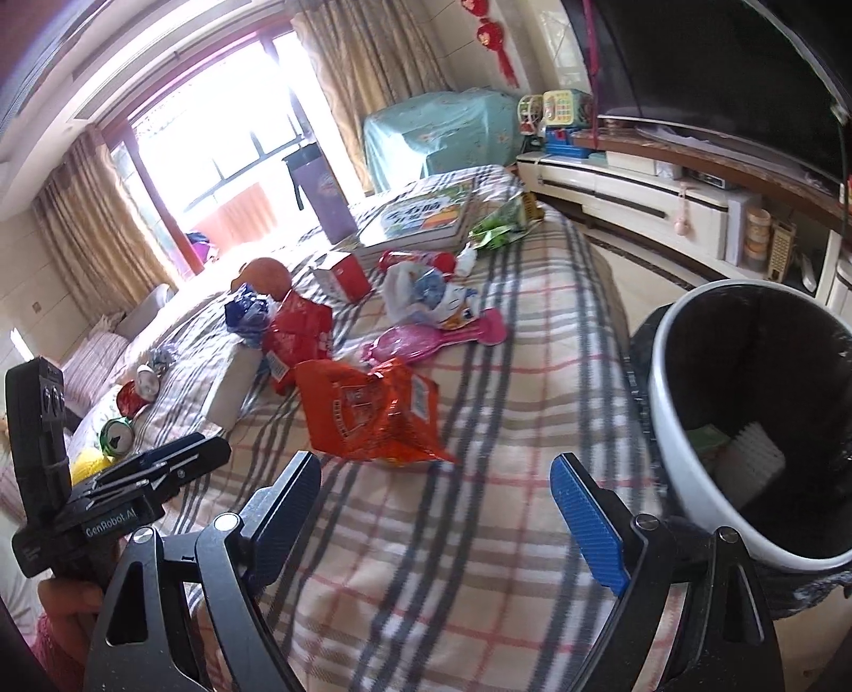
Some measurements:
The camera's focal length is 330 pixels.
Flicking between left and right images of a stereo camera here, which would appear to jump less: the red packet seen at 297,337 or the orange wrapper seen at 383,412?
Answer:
The red packet.
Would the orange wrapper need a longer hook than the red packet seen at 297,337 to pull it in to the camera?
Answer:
No.
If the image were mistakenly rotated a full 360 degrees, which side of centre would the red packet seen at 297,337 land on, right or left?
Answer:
Left.
